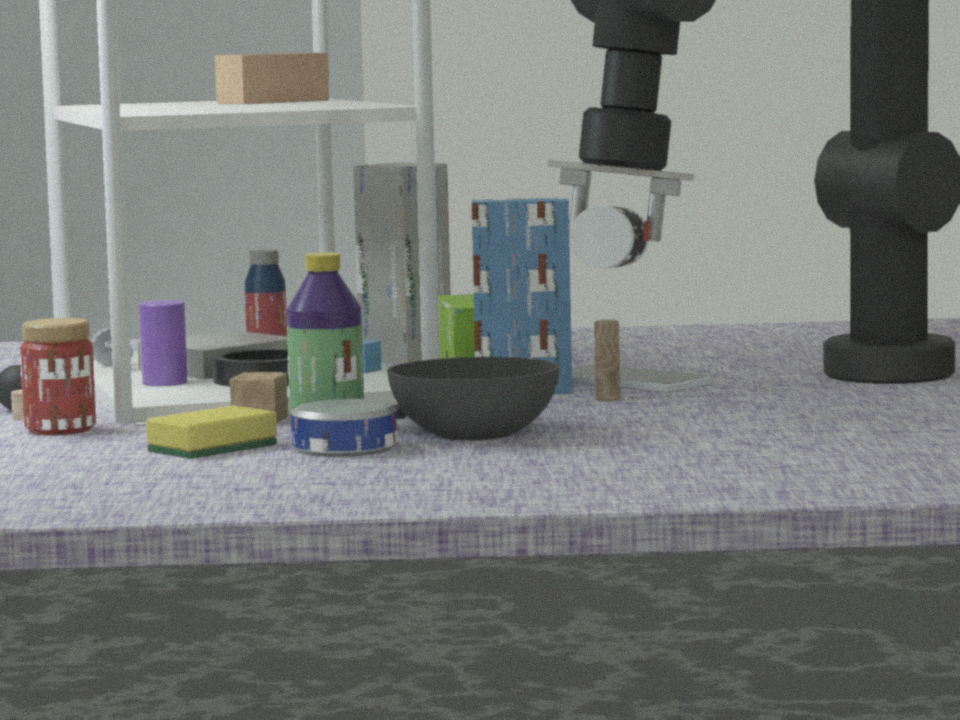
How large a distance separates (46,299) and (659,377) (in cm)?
461.1

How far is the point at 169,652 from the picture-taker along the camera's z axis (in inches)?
152.44

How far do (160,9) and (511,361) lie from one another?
16.742 ft

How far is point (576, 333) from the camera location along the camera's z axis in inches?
109.17

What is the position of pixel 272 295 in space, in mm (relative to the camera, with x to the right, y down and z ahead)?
(-211, -66, 2563)

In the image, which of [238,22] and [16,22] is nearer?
[16,22]

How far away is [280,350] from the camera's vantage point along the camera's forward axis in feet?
7.872

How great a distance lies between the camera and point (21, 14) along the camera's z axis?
6631 millimetres

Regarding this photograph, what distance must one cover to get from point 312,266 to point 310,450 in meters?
0.185

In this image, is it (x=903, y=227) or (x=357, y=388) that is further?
(x=903, y=227)

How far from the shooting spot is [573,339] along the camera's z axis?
272.1 cm

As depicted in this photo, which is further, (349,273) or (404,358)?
(349,273)

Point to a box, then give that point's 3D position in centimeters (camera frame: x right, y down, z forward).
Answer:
[395,254], at (-8.5, -10.6, 254.1)

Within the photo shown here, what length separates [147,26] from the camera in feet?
23.085

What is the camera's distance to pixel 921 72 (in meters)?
2.330

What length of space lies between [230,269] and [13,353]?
15.383ft

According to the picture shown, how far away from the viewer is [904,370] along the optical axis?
2329mm

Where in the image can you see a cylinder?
(607, 360)

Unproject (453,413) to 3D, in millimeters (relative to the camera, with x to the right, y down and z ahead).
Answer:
(-21, 43, 2039)
